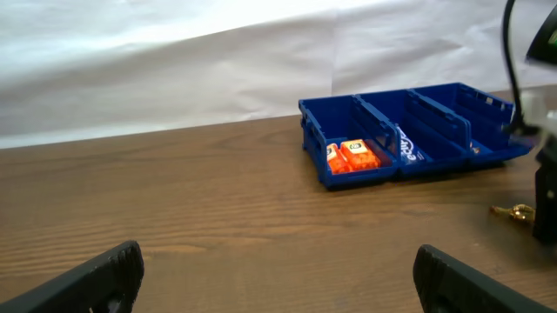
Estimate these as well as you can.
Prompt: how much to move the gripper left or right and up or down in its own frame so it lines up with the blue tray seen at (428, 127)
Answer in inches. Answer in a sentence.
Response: Aligning the claw with the blue tray seen at (428, 127) in the gripper frame takes 8.8 in to the right and 3.2 in down.

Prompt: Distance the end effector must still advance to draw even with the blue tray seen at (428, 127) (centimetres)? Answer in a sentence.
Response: Depth-wise, along the approach, the blue tray seen at (428, 127) lies in front of the fingers by 36.4 cm.

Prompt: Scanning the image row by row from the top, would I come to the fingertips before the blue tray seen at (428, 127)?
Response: No.

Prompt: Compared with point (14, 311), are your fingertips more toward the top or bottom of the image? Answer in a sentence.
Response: The fingertips are nearer the top of the image than point (14, 311).

